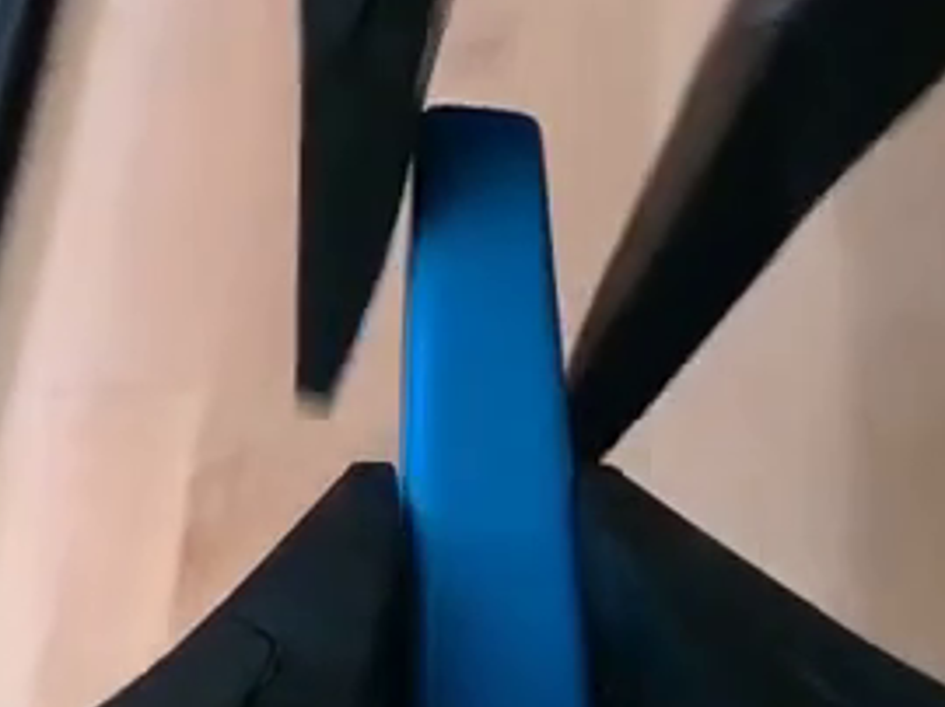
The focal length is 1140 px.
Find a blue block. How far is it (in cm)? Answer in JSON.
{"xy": [484, 446], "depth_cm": 9.6}
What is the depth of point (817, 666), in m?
0.066
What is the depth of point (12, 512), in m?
0.374
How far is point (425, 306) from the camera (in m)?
0.107
